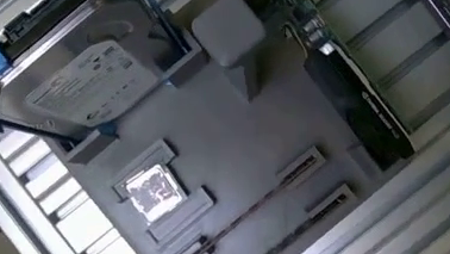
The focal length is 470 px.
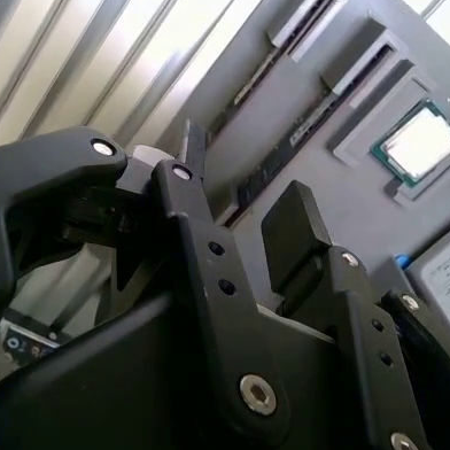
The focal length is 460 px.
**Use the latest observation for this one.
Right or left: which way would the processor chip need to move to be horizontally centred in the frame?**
left

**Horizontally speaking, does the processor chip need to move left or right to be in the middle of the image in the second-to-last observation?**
right

